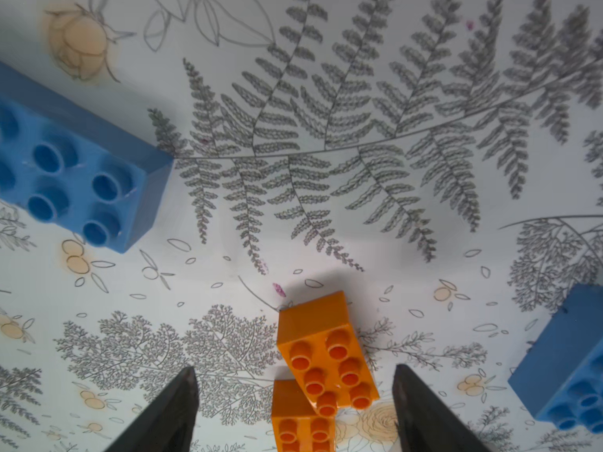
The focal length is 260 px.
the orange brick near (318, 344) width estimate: 3 cm.
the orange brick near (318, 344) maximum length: 5 cm.
